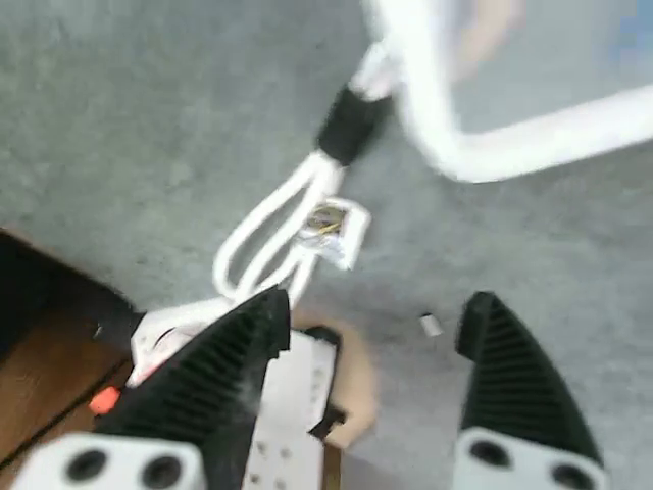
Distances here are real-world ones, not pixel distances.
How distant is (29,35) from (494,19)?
0.519 feet

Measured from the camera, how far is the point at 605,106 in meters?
0.152

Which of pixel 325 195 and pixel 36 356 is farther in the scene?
pixel 36 356

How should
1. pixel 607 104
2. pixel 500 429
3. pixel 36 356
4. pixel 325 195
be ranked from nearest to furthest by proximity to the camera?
1. pixel 500 429
2. pixel 607 104
3. pixel 325 195
4. pixel 36 356

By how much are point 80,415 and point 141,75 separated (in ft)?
0.575

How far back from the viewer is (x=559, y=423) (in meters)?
0.082

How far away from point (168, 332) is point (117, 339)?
0.046 meters

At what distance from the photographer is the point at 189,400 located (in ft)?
0.302

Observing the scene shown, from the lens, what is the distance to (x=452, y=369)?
0.774 ft

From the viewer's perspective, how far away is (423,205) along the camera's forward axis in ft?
0.599

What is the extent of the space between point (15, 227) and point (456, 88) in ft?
0.659

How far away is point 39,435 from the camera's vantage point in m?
0.222

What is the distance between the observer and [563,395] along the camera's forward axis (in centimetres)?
8.8

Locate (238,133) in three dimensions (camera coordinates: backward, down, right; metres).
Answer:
(-0.176, -0.041, -0.031)

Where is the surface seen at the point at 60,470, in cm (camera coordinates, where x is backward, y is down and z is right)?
(-7.1, 3.5, -4.0)

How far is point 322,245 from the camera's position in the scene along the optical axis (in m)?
0.199

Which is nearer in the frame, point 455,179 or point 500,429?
point 500,429
